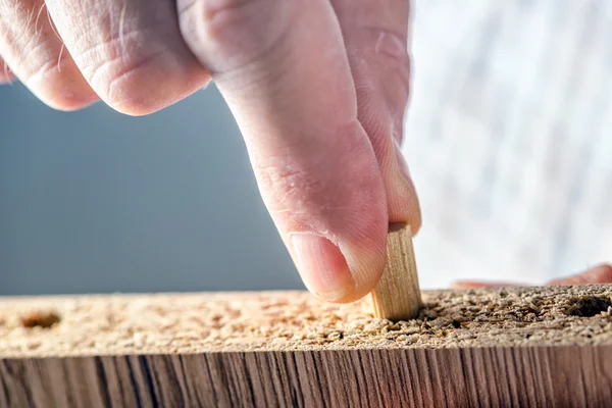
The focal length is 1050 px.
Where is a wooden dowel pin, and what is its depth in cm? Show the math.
Pixel: (398, 278)
Edges: (396, 320), (401, 223)
Size in the image = sqrt((401 - 396)^2 + (320 - 223)^2) = 97 px
Real size ≈ 1.7 cm
Distance = focal length * real size / size in the image = 1050 * 1.7 / 97 = 18.4 cm
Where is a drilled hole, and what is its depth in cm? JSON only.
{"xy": [41, 320], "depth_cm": 22.9}
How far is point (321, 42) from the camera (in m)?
0.164
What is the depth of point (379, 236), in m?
0.177
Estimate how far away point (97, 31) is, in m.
0.171
